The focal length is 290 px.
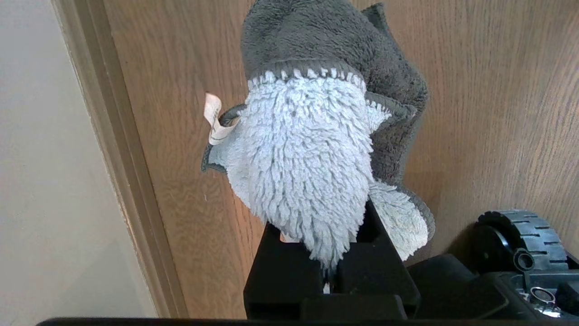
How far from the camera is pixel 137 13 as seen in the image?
39.9 centimetres

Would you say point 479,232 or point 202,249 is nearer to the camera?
point 479,232

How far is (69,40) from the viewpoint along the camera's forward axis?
34.7 centimetres

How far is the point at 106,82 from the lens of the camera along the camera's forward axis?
397 millimetres

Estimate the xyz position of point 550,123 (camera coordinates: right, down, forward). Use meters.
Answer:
(0.406, -0.069, 0.455)

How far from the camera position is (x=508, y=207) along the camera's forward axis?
51.7cm

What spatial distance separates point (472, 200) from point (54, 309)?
2.031 ft

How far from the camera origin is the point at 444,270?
45.5 centimetres

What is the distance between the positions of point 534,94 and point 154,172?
0.608 metres

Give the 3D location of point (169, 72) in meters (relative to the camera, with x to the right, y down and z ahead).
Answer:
(-0.174, -0.140, 0.431)

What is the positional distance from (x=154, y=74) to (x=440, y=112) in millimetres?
433

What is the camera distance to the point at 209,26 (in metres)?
0.406

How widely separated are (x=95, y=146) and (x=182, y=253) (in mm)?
267

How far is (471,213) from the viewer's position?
52.4 centimetres

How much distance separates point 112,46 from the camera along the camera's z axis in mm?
410

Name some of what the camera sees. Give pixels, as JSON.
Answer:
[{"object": "cloth", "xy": [312, 172]}]

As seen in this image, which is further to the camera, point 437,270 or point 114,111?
point 437,270
